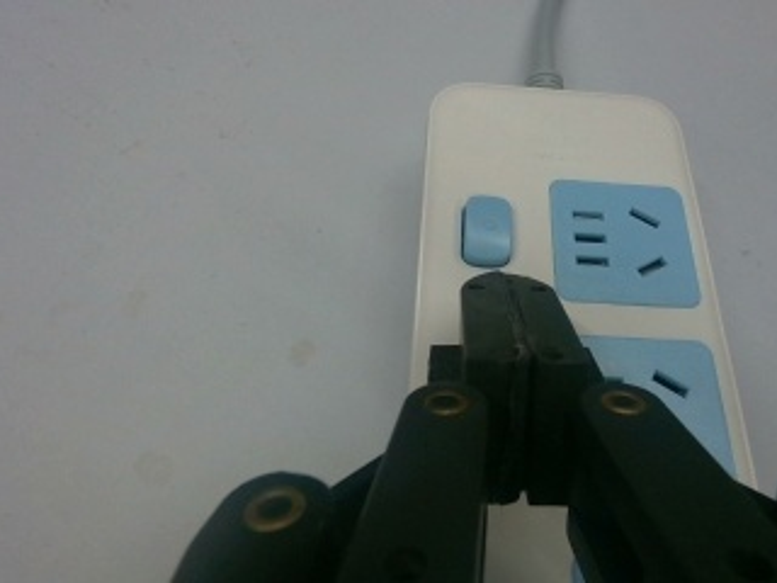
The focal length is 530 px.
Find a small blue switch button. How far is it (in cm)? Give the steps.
Pixel: (486, 236)
Opposite edges: (462, 230), (511, 230)
Size in the image = 511 - 462 = 49 px
Actual size: about 1.1 cm
Depth = focal length * actual size / size in the image = 530 * 1.1 / 49 = 11.9 cm
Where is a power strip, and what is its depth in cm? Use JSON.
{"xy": [562, 205], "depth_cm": 13.0}
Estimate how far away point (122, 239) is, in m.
0.151
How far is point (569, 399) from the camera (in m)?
0.074
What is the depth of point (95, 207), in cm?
15.5
